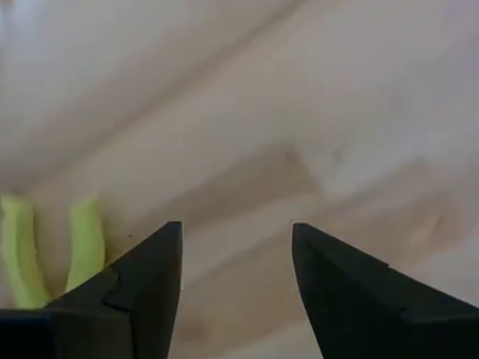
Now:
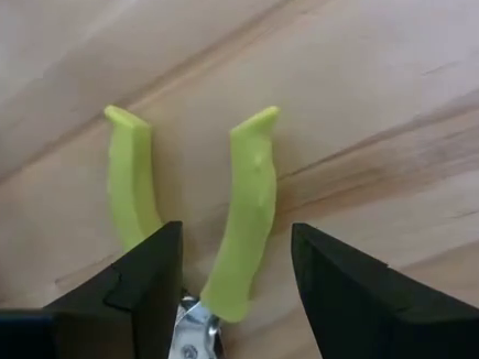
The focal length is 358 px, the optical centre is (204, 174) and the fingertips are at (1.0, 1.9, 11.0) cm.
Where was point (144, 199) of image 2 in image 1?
[27, 260]
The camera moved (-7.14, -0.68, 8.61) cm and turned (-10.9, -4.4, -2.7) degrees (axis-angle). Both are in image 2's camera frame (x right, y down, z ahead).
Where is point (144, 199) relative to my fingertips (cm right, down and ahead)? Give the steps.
In image 1: (27, 260)
Lens distortion: small
With the camera's turn undone = (27, 260) rotated by (10.9, 4.4, 2.7) degrees = (62, 181)
Disparity in x = 62 − 144 = -82 px
Pixels from centre = 62 − 204 = -142 px
Depth = (focal length × move right − pixels from centre × move ahead) / disparity = (358 × (-7.14) − (-142) × 8.61) / (-82) = (-2556.12 − (-1222.62)) / (-82) = -1333.5 / (-82) = 16.3 cm
Right of the camera = (x − centre x) × depth / focal length = (144 − 204) × 16.3 / 358 = -2.7 cm
Down from the camera = (y − centre y) × depth / focal length = (199 − 174) × 16.3 / 358 = 1.1 cm
Offset = (right, down, depth) − fingertips = (-2.7, 1.1, 16.3) − (1.0, 1.9, 11.0) = (-3.7, -0.8, 5.3) cm
Between the fingers? no
